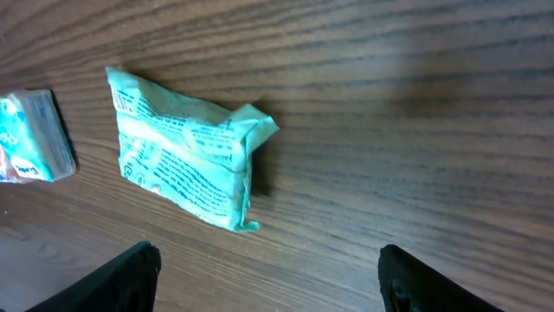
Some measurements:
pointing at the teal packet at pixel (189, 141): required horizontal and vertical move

4.3 cm left / 1.8 cm up

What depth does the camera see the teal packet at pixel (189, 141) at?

14.2 cm

